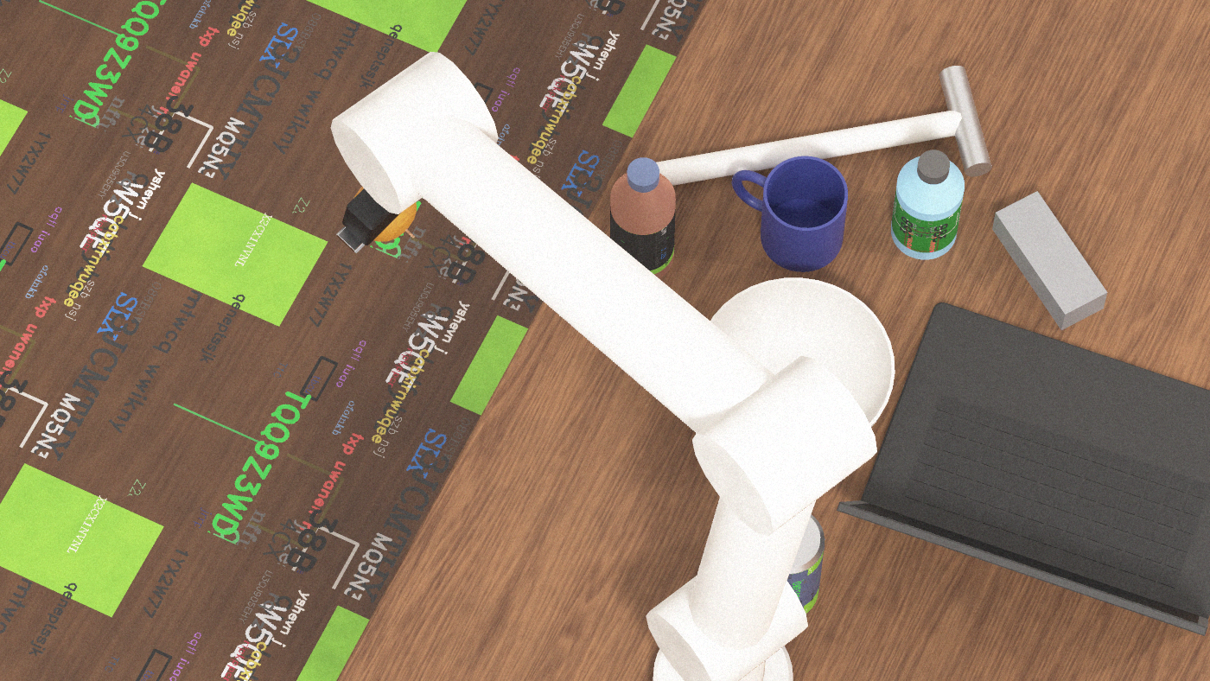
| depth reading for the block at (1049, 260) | 3.81 m |
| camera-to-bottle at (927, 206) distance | 3.76 m |
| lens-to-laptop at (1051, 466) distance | 3.74 m |
